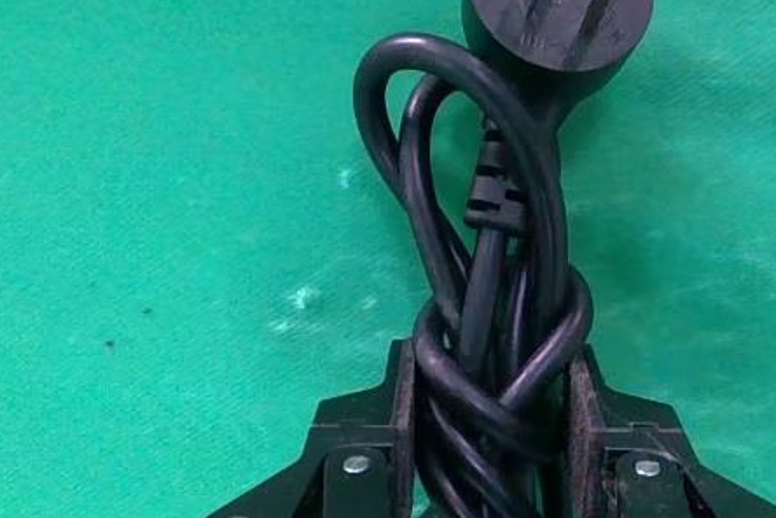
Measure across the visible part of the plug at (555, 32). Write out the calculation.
Physical span ≈ 3.2 cm
Edge pixels: (465, 32), (644, 32)
Apparent span = 644 - 465 = 179 px
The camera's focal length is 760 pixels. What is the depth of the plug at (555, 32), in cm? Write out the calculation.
Distance = focal length × physical span / apparent span = 760 × 3.2 / 179 = 13.6 cm
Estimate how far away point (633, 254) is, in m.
0.178
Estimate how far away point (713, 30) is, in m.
0.169
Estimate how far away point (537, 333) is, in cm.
15.4
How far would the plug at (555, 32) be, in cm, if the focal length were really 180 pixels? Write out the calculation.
Distance = focal length × physical span / apparent span = 180 × 3.2 / 179 = 3.2 cm
